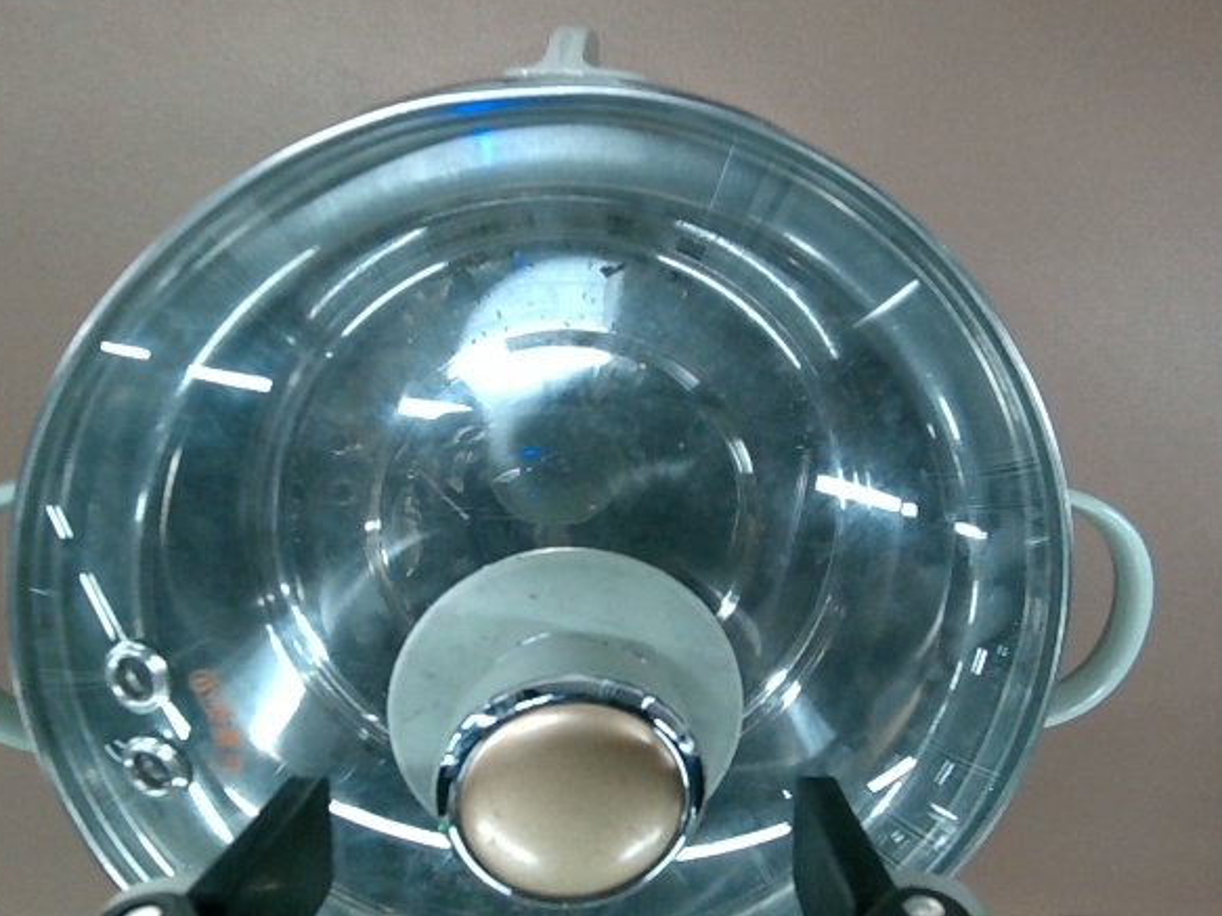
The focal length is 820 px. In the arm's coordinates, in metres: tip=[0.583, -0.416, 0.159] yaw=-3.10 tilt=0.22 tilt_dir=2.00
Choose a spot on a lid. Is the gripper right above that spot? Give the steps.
Lid: pixel (512, 317)
Where the gripper would land: (563, 796)
Error right in the picture ≈ -0.006 m
Error up in the picture ≈ 0.092 m
Picture right, in the arm's axes = (cos(yaw), sin(yaw)) = (cos(-3.10), sin(-3.10)) = (-0.999, -0.042)
Picture up, in the arm's axes = (-sin(yaw), cos(yaw)) = (0.042, -0.999)
Move = error right × picture right + error up × picture up = -0.006 × (-0.999, -0.042) + 0.092 × (0.042, -0.999) = (0.010, -0.092) m
New position = tip + move = (0.583, -0.416) + (0.010, -0.092) = (0.593, -0.508) m
Length of the move = √(0.010² + (-0.092)²) = 0.093 m
Lined up (within 0.02 m)? 0.093 ≥ 0.02, so no
